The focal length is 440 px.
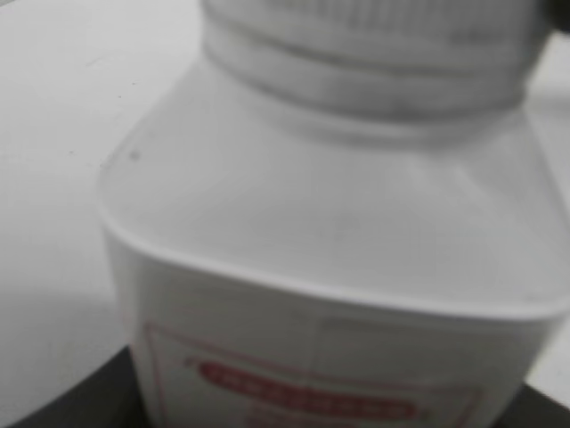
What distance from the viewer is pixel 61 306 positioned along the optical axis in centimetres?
14.3

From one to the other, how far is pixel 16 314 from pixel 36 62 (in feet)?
0.665

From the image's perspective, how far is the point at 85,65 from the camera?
28.3 cm

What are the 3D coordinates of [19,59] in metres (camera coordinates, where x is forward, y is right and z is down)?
(0.283, -0.170, -0.090)

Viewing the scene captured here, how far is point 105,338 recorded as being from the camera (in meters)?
0.135

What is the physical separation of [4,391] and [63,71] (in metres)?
0.212

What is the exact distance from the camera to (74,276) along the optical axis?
153mm

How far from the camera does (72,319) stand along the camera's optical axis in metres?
0.140

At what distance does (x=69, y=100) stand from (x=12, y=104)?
2.8 centimetres

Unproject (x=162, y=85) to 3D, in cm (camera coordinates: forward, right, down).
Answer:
(26.8, -7.5, -7.0)

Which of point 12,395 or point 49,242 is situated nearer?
point 12,395

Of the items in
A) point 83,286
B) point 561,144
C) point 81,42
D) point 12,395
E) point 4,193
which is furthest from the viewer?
point 81,42

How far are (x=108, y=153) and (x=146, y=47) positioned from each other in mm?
131

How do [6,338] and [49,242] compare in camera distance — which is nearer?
[6,338]

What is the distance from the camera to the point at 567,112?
268 millimetres

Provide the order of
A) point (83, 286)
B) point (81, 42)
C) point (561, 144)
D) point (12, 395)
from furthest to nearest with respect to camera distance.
point (81, 42), point (561, 144), point (83, 286), point (12, 395)

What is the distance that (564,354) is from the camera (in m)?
0.139

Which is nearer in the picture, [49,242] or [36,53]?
[49,242]

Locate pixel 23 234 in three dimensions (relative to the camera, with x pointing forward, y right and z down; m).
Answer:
(0.166, -0.098, 0.013)

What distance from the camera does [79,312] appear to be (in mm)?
142

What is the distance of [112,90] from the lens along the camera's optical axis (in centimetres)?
26.0

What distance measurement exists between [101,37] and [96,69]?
0.054m

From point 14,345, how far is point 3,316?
13mm
